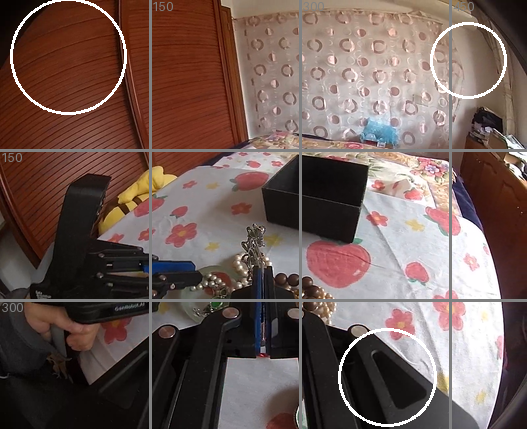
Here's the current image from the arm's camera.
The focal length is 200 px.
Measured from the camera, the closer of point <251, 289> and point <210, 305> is point <251, 289>.
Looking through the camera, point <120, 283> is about 13.4cm away.
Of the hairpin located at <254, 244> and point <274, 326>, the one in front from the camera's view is point <274, 326>.
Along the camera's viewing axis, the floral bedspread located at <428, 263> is 19.1cm out.
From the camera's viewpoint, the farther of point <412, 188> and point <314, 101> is point <314, 101>.
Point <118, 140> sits 68.2cm from the camera.
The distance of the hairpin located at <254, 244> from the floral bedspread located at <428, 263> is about 22.2cm.
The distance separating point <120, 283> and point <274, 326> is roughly 13.7cm.
